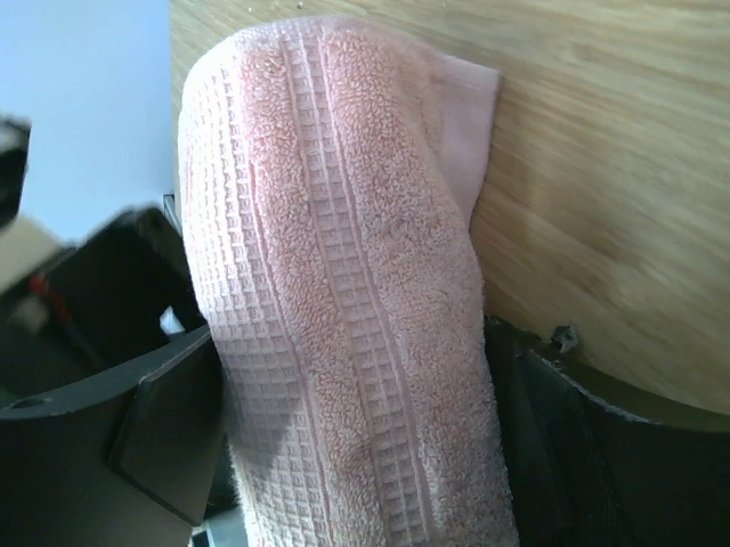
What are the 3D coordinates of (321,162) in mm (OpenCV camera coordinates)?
(-11, -27, 109)

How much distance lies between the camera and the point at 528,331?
128 millimetres

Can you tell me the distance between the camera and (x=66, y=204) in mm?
628

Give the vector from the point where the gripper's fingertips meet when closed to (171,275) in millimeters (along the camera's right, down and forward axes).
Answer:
(-85, -17, 52)

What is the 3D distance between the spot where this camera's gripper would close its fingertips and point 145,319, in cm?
11.2

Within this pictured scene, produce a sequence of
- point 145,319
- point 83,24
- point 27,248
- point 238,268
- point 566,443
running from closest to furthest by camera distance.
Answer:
point 566,443 → point 238,268 → point 27,248 → point 145,319 → point 83,24

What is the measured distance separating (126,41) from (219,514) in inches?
23.36

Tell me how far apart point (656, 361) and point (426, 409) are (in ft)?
0.183

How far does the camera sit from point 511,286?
0.456ft

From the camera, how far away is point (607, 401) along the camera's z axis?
0.078 meters

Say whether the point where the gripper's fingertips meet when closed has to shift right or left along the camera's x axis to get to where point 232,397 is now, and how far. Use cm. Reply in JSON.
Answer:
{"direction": "left", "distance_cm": 3.2}

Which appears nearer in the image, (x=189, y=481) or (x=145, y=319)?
(x=189, y=481)

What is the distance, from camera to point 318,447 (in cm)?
10.5

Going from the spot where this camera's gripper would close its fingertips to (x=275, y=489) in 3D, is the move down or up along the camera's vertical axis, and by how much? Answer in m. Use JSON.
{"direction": "down", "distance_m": 0.036}

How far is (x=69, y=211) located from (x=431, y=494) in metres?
0.703

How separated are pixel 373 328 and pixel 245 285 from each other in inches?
1.28

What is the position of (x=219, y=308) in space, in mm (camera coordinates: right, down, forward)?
(-37, 9, 111)

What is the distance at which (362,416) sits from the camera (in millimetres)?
106

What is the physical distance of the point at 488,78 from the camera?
0.433 ft

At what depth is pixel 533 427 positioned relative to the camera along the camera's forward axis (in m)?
0.104

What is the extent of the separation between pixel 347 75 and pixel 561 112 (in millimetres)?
57

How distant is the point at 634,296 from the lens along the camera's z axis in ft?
0.351

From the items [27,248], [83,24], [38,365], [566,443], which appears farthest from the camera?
[83,24]

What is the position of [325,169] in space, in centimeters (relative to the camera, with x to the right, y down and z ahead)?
(-1.0, -2.5, 10.9)

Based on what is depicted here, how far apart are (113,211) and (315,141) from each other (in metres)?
0.671
